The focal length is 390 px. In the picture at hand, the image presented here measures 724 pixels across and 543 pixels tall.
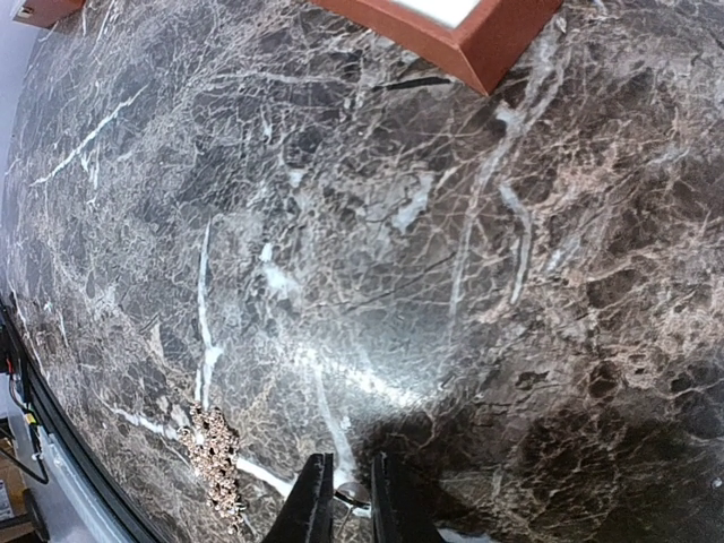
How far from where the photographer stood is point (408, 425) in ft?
0.30

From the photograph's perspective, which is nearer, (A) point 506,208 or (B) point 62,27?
(A) point 506,208

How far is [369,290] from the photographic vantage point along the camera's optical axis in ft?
0.32

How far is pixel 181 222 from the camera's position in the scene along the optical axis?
0.14m

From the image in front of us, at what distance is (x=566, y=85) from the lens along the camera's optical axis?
0.07 m

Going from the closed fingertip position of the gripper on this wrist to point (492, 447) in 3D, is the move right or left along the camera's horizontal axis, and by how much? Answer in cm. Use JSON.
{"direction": "right", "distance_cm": 3.3}

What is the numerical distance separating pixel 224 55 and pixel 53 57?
0.37 metres

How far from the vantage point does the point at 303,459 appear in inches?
4.37

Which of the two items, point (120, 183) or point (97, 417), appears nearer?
point (120, 183)

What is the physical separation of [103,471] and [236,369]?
0.20 meters

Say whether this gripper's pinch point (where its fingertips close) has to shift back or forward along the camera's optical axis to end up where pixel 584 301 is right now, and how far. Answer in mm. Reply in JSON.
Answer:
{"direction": "back", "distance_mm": 23}

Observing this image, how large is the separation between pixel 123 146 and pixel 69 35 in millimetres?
257

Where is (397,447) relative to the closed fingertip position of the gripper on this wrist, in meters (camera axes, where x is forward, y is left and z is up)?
(0.001, -0.012, 0.006)

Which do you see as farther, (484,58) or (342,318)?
(342,318)

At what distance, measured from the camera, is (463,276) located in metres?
0.09

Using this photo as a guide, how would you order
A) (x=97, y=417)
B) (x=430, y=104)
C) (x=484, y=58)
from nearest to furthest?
(x=484, y=58) < (x=430, y=104) < (x=97, y=417)

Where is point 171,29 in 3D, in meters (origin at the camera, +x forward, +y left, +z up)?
(0.152, 0.089, 0.120)

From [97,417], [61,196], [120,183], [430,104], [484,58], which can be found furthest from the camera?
[61,196]

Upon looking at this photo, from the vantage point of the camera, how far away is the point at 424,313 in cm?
9.0

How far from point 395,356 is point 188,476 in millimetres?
122

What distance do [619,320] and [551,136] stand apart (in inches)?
1.65

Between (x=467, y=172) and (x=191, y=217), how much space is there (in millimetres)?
102

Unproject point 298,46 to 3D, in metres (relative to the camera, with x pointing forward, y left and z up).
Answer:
(0.109, 0.017, 0.072)

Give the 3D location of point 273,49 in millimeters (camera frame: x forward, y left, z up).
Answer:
(115, 26, 76)

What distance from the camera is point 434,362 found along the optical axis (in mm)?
89

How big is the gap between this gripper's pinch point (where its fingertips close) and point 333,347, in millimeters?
34

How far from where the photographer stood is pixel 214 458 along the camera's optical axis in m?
0.13
